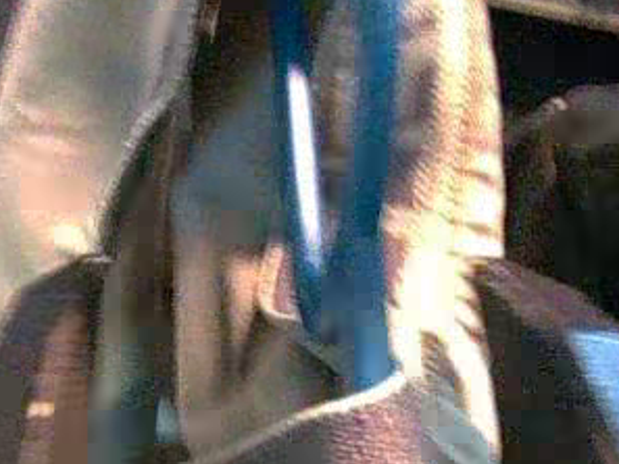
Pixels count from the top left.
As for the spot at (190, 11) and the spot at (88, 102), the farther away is the spot at (88, 102).
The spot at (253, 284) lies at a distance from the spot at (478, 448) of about 3.6 cm.
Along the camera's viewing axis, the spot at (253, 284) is 11.5 cm out.
